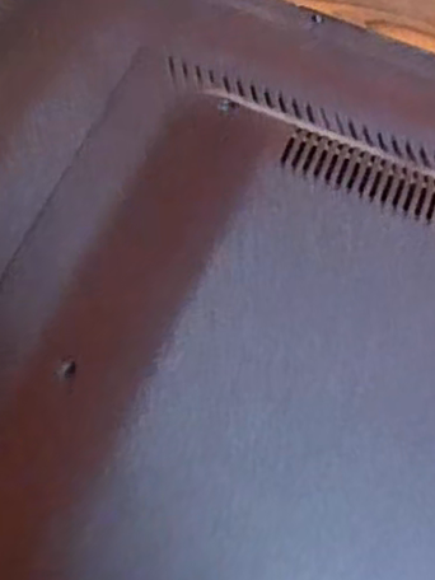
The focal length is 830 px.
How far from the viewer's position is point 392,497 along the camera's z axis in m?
0.264

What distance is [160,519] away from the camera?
0.264 m

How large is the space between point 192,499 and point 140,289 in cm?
7.7

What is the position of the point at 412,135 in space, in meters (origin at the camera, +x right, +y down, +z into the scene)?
(0.084, -0.066, 0.354)

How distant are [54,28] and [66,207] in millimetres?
102

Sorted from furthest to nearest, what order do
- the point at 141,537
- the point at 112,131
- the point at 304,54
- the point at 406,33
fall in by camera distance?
the point at 406,33 > the point at 304,54 > the point at 112,131 > the point at 141,537

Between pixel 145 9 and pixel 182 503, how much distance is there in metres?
0.230

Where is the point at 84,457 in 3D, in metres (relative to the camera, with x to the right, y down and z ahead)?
(-0.044, 0.055, 0.276)

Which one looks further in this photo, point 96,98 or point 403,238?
point 96,98

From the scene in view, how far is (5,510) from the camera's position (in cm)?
27.5

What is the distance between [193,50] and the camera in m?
0.366

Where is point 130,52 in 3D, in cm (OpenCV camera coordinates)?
(-3.8, -10.4, 36.4)

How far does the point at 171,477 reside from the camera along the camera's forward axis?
26.7 centimetres

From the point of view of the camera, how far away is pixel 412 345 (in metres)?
0.286

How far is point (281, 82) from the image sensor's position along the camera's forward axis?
0.362m

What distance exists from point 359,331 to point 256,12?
7.46 inches

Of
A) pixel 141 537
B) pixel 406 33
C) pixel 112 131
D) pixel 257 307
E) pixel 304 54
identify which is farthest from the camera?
pixel 406 33

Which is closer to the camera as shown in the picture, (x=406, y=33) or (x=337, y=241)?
(x=337, y=241)

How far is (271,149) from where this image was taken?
0.319 m

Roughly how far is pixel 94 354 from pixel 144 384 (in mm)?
23

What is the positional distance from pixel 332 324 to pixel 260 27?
171mm

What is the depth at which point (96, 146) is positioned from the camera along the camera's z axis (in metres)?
0.338

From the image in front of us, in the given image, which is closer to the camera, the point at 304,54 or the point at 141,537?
the point at 141,537
